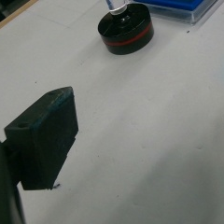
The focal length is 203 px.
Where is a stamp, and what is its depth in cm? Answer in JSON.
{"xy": [125, 32], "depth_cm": 18.1}
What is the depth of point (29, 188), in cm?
7.4
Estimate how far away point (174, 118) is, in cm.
14.3
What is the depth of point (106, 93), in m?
0.18
